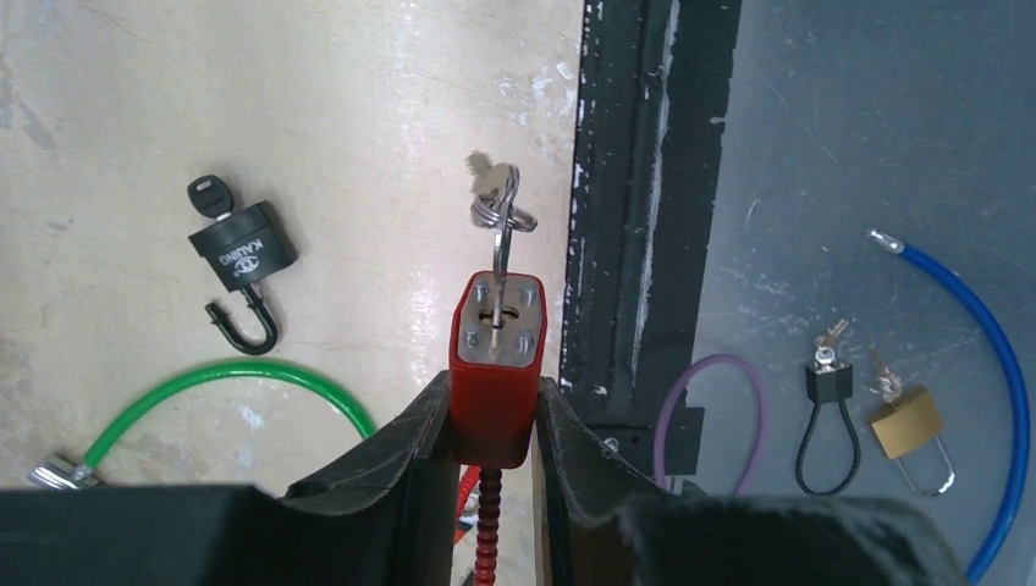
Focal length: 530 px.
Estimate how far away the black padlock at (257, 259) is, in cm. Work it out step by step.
True size ≈ 5.5 cm
Edges: (214, 269), (295, 251)
Size in the image = √((295 - 214)² + (269 - 251)²) = 83 px
Distance from the camera = focal length × true size / size in the image = 530 × 5.5 / 83 = 35.1 cm
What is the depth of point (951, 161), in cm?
41.7
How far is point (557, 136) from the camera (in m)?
0.390
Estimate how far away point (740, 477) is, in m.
0.473
